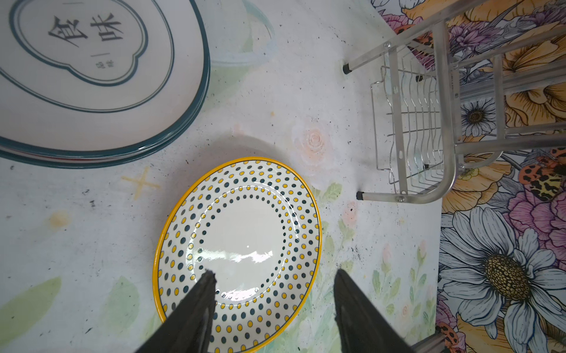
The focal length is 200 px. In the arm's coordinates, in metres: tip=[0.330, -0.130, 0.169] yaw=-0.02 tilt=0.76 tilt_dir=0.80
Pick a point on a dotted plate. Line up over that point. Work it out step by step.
Dotted plate: at (242, 228)
Spot straight below the gripper: (199, 226)
Offset right in the picture ≈ 0.053 m
Offset up in the picture ≈ -0.009 m
Picture right, in the arm's axes = (cos(yaw), sin(yaw)) = (cos(-0.02), sin(-0.02)) = (1.000, -0.020)
Picture up, in the arm's axes = (-sin(yaw), cos(yaw)) = (0.020, 1.000)
Move = offset right × picture right + offset up × picture up = 0.053 × (1.000, -0.020) + (-0.009) × (0.020, 1.000) = (0.053, -0.010) m
Target = tip + move = (0.330, -0.130) + (0.053, -0.010) = (0.383, -0.140) m
Length of the move = √(0.053² + (-0.010)²) = 0.054 m
Lined up before the move (within 0.02 m)? 0.054 ≥ 0.02, so no
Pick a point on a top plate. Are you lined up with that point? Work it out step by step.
Top plate: at (101, 83)
Spot straight below the gripper: (199, 226)
Offset right in the picture ≈ -0.082 m
Offset up in the picture ≈ 0.118 m
Picture right, in the arm's axes = (cos(yaw), sin(yaw)) = (cos(-0.02), sin(-0.02)) = (1.000, -0.020)
Picture up, in the arm's axes = (-sin(yaw), cos(yaw)) = (0.020, 1.000)
Move = offset right × picture right + offset up × picture up = -0.082 × (1.000, -0.020) + 0.118 × (0.020, 1.000) = (-0.080, 0.120) m
Target = tip + move = (0.330, -0.130) + (-0.080, 0.120) = (0.250, -0.010) m
Length of the move = √((-0.080)² + 0.120²) = 0.144 m
Lined up (within 0.02 m)? 0.144 ≥ 0.02, so no
